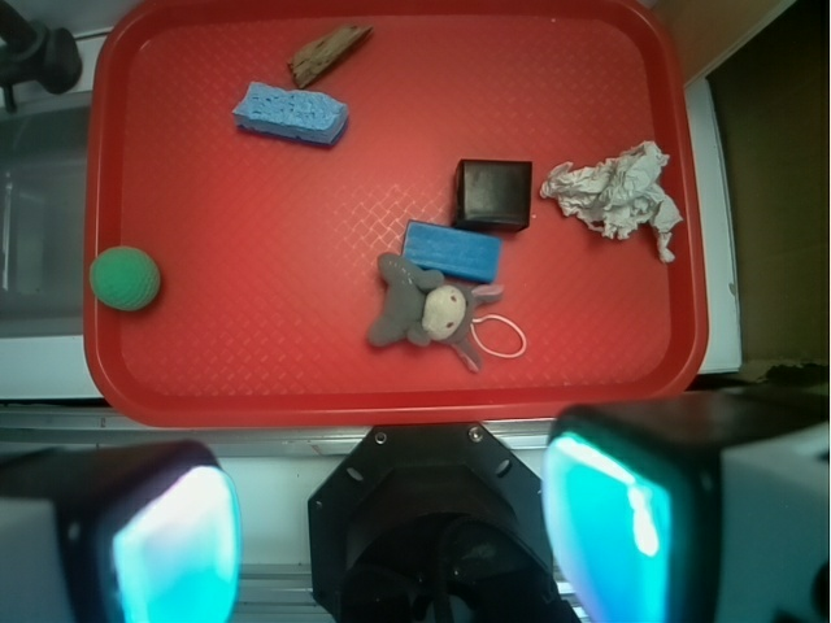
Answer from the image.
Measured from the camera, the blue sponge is 26.6cm away.
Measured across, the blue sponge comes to 3.0cm.
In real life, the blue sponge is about 6.8cm long.
